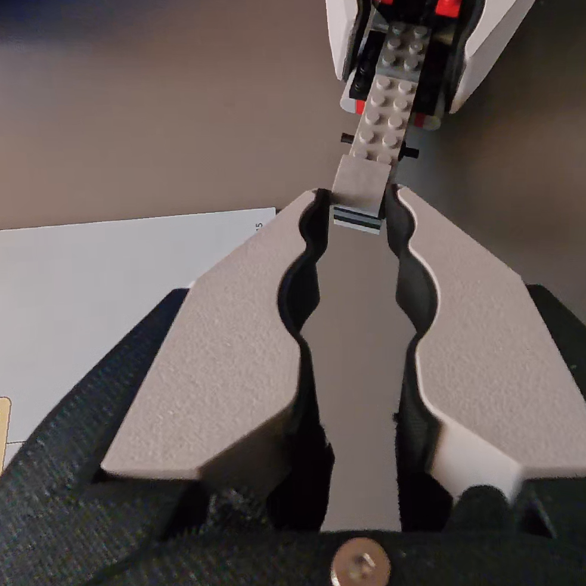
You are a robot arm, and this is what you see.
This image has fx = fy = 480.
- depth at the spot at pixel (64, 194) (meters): 0.20
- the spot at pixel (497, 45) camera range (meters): 0.15
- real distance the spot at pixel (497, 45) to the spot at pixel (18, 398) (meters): 0.20
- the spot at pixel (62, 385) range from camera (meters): 0.18
